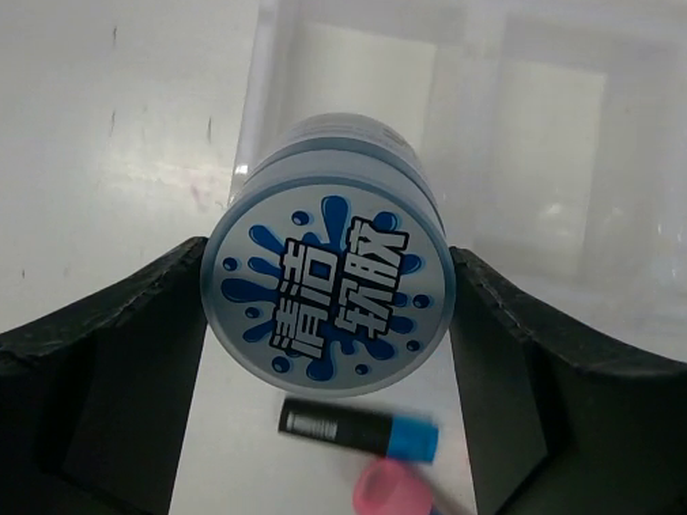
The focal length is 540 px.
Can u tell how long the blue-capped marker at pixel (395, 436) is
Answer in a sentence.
In real life, the blue-capped marker at pixel (395, 436) is about 10.5 cm long.

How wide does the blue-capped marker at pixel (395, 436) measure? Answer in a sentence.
For the blue-capped marker at pixel (395, 436), the width is 2.5 cm.

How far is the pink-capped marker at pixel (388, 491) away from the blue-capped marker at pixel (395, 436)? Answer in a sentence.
As the crow flies, the pink-capped marker at pixel (388, 491) to the blue-capped marker at pixel (395, 436) is 3.2 cm.

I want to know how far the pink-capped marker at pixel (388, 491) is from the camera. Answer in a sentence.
From the lens, the pink-capped marker at pixel (388, 491) is about 33.1 cm away.

